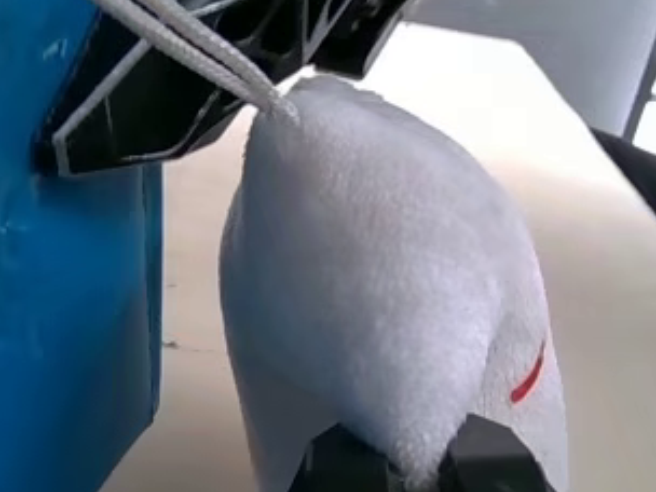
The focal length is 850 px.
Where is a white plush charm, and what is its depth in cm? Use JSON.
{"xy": [378, 268], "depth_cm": 8.4}
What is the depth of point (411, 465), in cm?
7.7
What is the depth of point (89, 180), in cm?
9.2
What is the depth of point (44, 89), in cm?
8.0
